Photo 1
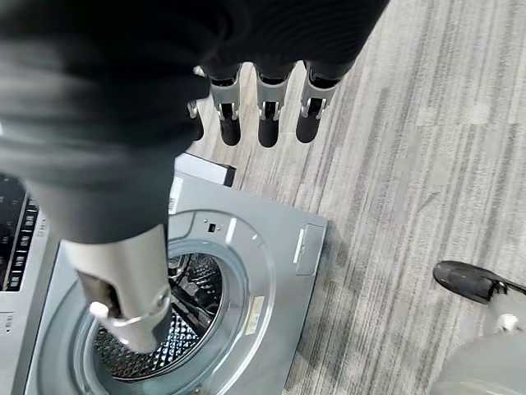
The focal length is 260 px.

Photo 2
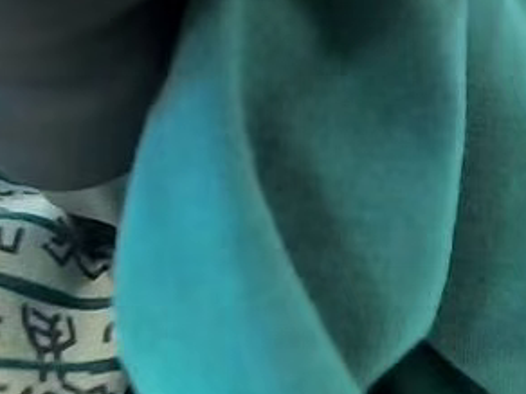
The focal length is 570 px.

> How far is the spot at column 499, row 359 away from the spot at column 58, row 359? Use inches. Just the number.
2.3
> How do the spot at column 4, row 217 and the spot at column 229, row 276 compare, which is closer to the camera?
spot at column 229, row 276
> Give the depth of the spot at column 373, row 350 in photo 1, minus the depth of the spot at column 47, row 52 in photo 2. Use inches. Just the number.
23.2
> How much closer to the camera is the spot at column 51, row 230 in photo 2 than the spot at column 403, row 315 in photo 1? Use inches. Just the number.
21.3
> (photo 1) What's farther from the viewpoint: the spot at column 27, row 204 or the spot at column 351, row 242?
spot at column 351, row 242
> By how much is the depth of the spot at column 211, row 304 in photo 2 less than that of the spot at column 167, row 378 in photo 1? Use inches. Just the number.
18.4
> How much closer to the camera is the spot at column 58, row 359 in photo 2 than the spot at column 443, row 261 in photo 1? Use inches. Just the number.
19.9
